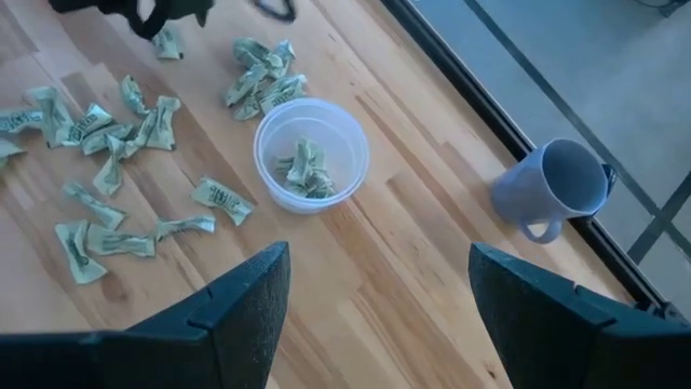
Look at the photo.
Estimate, in the real 3D scene, the distance from point (405, 131) to point (275, 147). Give it in cm. About 17.6cm.
Estimate, in the real 3D scene, the distance from point (469, 332) to point (205, 152). Give it in cm. About 35.6cm.
Estimate, in the real 3D scene, the distance from point (252, 312) to point (409, 239). Give it in cm. About 35.0cm.
Guess how far point (252, 312) is from the lens. Give it in cm. About 7.6cm.
